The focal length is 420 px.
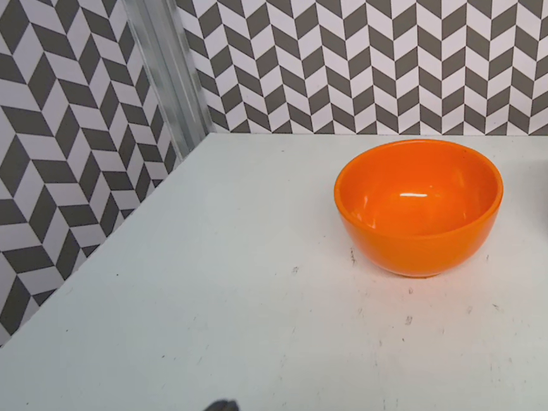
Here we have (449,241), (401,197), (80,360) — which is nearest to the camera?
(449,241)

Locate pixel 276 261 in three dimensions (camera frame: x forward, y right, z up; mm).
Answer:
(344, 6, -39)

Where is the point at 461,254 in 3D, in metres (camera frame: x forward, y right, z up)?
(0.265, 0.123, -0.032)

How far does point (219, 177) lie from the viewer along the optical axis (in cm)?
45.3

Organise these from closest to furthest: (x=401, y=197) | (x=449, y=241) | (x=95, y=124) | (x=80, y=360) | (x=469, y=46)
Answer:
(x=449, y=241) < (x=80, y=360) < (x=401, y=197) < (x=469, y=46) < (x=95, y=124)

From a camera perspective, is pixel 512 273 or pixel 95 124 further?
pixel 95 124

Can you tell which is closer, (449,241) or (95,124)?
(449,241)

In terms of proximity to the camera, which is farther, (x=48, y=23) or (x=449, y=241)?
(x=48, y=23)

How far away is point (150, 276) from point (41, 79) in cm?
18.8

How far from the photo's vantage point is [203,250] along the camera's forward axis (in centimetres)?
37.1

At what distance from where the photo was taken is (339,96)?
0.497 m

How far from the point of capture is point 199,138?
1.847 feet

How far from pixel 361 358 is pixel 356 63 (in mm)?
317

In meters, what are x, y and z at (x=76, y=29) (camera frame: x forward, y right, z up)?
(0.456, -0.170, 0.154)

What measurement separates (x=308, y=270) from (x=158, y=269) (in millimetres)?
114

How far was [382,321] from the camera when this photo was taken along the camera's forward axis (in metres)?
0.275

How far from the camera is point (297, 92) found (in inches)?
20.15

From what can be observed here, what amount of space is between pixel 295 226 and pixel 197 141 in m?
0.238

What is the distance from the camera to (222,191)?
0.430 meters

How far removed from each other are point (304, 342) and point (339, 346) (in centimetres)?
2.2

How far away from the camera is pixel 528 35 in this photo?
1.261ft

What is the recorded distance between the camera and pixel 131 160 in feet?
1.765

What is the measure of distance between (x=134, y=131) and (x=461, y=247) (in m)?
0.397
